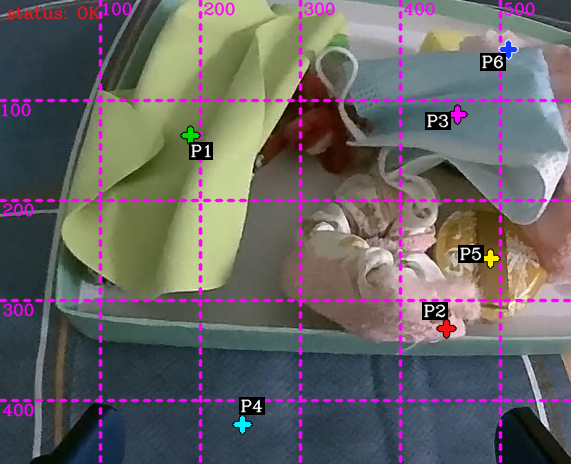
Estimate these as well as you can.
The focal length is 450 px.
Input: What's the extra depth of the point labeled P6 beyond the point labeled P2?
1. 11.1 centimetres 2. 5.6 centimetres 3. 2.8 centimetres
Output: 3. 2.8 centimetres
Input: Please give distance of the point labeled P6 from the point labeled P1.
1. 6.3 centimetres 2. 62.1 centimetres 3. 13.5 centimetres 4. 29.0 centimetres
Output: 3. 13.5 centimetres
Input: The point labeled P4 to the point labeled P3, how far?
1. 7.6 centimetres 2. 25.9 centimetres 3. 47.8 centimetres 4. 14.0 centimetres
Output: 4. 14.0 centimetres
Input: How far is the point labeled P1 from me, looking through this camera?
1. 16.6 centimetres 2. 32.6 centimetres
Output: 1. 16.6 centimetres
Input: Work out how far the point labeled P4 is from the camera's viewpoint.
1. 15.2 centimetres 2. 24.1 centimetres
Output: 1. 15.2 centimetres
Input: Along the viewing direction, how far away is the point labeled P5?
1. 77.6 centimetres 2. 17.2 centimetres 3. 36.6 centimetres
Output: 2. 17.2 centimetres
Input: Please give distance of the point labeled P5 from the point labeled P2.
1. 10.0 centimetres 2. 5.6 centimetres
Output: 2. 5.6 centimetres
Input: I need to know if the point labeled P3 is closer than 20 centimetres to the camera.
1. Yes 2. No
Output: 1. Yes
